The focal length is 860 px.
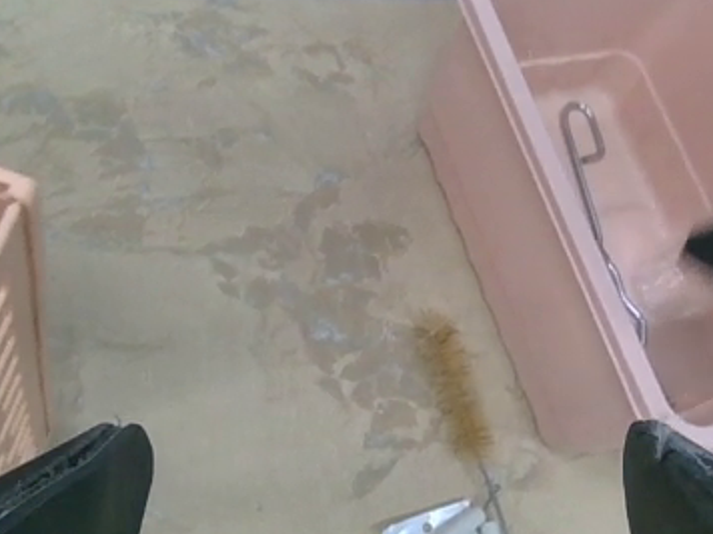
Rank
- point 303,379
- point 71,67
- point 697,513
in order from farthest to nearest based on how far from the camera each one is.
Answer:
point 71,67, point 303,379, point 697,513

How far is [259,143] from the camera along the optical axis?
0.547 metres

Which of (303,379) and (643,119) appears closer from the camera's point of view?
(303,379)

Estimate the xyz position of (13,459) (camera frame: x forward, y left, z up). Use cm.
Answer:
(32.6, 12.6, -7.1)

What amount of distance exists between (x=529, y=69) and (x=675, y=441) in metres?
0.494

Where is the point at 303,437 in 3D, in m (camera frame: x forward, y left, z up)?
(0.484, 0.029, -0.096)

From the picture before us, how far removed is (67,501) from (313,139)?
0.458 meters

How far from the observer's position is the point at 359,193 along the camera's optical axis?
555 mm

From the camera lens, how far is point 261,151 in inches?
21.47

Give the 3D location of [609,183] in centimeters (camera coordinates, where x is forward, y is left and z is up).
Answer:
(61.5, -18.5, 6.1)

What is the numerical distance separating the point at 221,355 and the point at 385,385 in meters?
0.097

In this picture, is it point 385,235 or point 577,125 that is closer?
point 385,235

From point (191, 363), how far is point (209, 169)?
0.122m

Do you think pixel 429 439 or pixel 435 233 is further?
pixel 435 233

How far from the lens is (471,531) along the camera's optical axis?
485mm

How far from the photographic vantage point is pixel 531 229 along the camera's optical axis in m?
0.453

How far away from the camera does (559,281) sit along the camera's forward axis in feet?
1.436

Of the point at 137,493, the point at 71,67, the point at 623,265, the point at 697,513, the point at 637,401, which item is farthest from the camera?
the point at 623,265

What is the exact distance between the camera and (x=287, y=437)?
1.578 feet

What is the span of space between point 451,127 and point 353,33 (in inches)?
4.90

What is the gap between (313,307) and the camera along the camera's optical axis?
516mm

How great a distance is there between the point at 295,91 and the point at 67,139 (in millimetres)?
145

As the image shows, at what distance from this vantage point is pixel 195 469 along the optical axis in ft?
1.513
